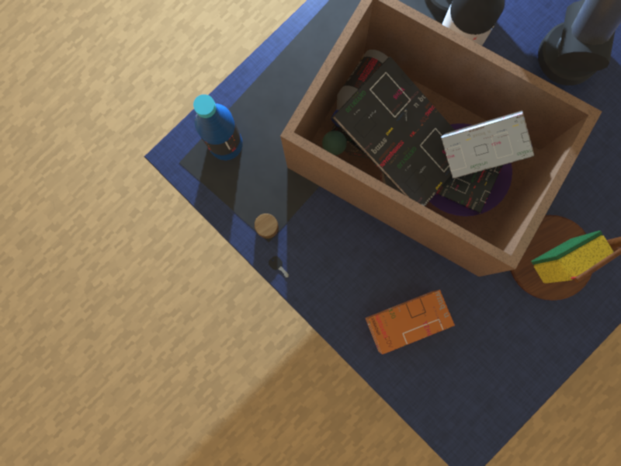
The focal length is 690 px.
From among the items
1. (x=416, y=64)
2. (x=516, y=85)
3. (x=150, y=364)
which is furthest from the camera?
(x=150, y=364)

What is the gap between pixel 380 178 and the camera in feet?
3.868

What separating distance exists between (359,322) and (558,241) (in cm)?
36.6

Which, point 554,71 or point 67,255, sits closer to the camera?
point 554,71

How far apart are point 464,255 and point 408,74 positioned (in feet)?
1.137

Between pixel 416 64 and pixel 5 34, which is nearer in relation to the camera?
pixel 416 64

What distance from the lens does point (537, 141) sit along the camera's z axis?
1166 millimetres

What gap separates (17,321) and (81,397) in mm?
260

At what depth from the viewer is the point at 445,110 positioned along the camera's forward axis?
1204mm

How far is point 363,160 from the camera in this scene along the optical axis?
119.6 centimetres

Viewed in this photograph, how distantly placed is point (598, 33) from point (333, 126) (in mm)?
436

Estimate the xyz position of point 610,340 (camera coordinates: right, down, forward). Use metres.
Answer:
(0.769, 0.276, 1.758)

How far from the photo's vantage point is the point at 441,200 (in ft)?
3.723

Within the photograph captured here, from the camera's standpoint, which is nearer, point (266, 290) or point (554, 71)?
point (554, 71)

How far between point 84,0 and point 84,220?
60.7 centimetres

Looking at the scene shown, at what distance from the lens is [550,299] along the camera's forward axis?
3.797ft

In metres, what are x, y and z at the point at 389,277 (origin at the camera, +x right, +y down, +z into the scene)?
(0.135, 0.077, 1.177)

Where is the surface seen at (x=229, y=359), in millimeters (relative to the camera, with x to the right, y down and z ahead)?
(-209, 325, 1765)

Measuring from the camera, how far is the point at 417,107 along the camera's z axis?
1.061 metres

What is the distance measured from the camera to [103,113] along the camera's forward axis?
184.2cm

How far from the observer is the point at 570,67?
115.3 cm

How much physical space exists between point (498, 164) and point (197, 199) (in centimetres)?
51.3

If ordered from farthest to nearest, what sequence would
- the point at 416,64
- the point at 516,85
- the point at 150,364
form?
the point at 150,364 > the point at 416,64 > the point at 516,85
